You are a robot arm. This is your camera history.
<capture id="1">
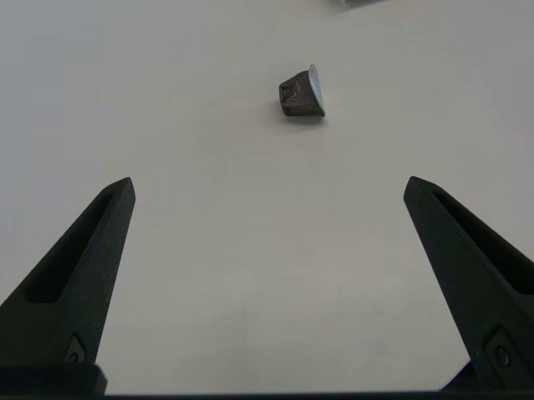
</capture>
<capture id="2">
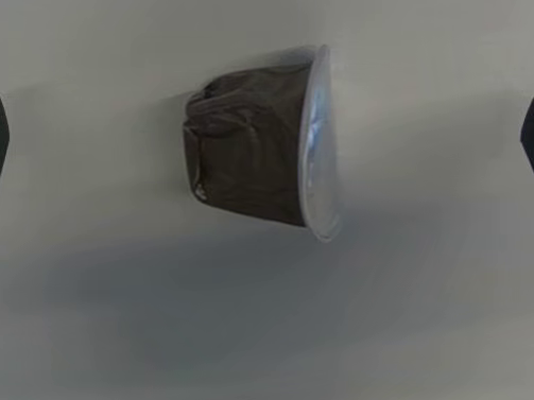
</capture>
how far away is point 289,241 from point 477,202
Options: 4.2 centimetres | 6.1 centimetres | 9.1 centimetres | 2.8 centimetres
4.2 centimetres
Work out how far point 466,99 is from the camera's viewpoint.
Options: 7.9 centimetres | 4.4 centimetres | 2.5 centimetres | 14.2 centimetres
14.2 centimetres
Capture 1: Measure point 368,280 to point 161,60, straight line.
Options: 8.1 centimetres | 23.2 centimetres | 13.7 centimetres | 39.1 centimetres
23.2 centimetres
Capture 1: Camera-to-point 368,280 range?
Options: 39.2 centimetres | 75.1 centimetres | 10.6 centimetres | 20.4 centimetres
20.4 centimetres
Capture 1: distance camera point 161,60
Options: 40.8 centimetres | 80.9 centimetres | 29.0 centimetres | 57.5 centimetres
29.0 centimetres
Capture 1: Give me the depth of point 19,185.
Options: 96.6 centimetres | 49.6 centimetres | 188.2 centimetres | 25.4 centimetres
25.4 centimetres
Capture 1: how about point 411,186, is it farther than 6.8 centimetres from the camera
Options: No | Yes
Yes
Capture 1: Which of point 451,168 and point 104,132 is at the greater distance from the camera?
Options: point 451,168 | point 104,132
point 104,132
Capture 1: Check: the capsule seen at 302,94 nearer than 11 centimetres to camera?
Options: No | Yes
No
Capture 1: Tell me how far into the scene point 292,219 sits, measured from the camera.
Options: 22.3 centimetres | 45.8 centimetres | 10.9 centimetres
22.3 centimetres
